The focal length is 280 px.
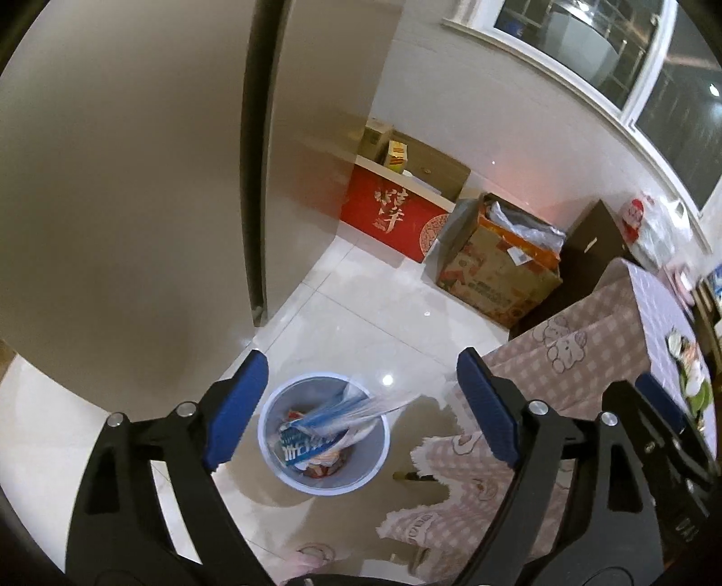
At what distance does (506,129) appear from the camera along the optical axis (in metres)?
0.834

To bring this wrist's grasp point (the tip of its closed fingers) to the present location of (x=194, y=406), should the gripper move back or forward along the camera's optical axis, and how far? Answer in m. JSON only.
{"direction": "back", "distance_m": 0.061}

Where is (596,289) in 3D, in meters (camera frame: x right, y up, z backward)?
(0.371, -0.017, -0.330)

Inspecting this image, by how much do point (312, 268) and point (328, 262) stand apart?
0.217ft

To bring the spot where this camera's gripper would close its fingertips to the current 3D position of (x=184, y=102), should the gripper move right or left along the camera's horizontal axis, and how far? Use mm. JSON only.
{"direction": "left", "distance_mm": 188}

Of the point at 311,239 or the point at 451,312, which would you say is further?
the point at 451,312

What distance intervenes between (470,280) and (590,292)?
1.518 feet

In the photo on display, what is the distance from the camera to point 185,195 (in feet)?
0.944

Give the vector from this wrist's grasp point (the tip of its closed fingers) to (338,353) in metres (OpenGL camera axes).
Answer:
(-0.079, -0.194, -0.704)

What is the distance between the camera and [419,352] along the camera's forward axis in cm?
90.2

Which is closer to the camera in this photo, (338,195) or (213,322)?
(213,322)

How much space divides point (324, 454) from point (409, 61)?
1.298 metres

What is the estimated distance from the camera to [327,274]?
1.006 meters

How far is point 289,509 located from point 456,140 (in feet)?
4.391

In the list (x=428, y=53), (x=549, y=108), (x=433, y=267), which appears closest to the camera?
(x=549, y=108)

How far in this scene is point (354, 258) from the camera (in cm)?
108.6

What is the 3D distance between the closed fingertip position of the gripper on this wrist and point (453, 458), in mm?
300

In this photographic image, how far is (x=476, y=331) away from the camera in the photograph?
101.5 cm

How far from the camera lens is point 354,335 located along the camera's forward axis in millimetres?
885

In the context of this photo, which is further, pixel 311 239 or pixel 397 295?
pixel 397 295

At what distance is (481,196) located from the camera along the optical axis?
99.2 centimetres

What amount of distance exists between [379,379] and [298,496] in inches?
16.90

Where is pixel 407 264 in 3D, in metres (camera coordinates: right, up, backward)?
(0.181, 0.059, -1.143)

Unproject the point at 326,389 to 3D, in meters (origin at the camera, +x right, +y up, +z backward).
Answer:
(-0.085, -0.251, -0.591)

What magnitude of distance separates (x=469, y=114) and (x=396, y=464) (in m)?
1.206

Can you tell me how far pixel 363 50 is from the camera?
0.434 meters

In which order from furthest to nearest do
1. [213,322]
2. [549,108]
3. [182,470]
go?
[549,108]
[213,322]
[182,470]
